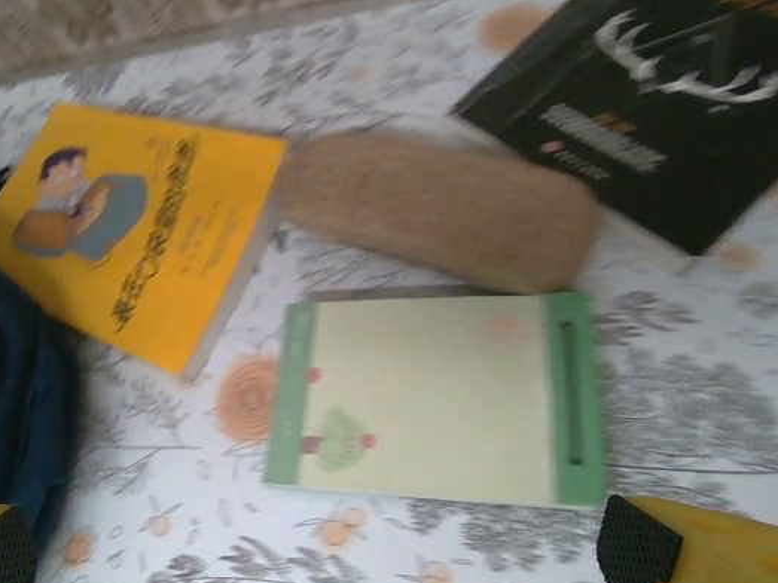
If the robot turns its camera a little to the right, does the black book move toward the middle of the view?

yes

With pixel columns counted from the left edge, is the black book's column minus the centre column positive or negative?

positive

